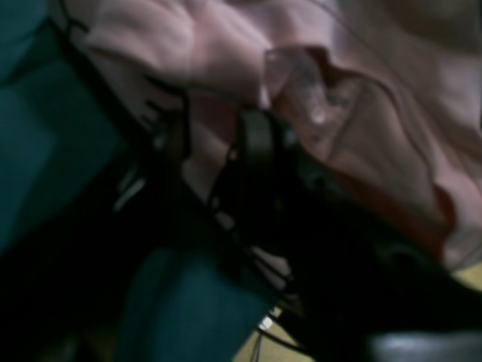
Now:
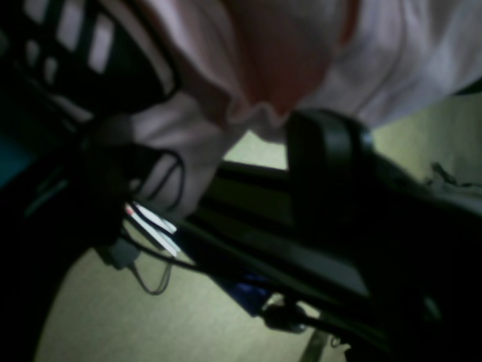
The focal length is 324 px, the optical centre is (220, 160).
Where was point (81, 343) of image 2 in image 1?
out of view
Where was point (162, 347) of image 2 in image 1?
out of view
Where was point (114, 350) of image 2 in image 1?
out of view
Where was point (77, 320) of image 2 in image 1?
out of view
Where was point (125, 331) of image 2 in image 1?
out of view
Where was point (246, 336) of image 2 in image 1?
out of view
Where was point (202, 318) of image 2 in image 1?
out of view
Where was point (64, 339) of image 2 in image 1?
out of view
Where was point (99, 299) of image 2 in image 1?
out of view
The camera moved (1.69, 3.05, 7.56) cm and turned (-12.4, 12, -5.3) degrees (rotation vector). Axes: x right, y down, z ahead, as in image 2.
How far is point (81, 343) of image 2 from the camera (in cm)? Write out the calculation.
Same point in image 1: out of view, so can't triangulate
Estimated depth ≈ 78.9 cm
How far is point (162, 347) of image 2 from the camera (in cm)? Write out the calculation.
Same point in image 1: out of view, so can't triangulate
Estimated depth ≈ 90.0 cm
